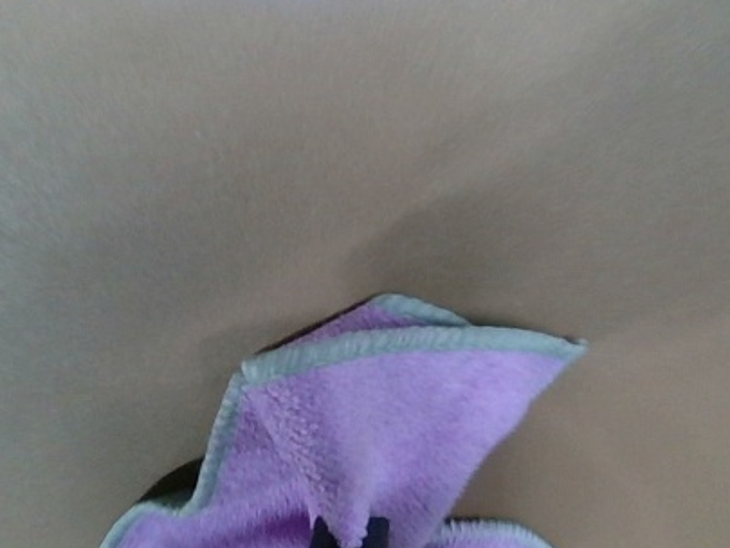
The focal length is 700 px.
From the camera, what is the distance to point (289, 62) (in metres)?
0.163

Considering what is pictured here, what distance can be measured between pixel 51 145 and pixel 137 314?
0.047 metres

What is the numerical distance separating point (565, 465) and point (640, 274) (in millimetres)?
66

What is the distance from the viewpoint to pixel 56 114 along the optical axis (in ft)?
0.547

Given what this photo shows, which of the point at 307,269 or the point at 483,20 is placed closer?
the point at 483,20

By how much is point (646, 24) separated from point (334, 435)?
4.72 inches

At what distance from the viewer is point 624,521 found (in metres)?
0.224

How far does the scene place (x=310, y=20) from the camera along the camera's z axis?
0.525ft

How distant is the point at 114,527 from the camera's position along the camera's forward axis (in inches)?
7.76

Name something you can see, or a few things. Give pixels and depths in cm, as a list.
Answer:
- towel [395,438]: 16.3 cm

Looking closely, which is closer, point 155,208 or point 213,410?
point 155,208

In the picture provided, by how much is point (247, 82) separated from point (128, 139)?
0.032 metres

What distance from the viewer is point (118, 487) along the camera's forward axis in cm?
21.0

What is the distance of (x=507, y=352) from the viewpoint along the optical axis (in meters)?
0.175

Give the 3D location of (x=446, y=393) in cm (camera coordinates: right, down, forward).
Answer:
(2.0, 2.9, 16.8)

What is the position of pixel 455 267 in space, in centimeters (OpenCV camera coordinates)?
(2.4, -0.2, 18.5)

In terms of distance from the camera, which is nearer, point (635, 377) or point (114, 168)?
point (114, 168)

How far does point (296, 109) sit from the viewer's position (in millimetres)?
168
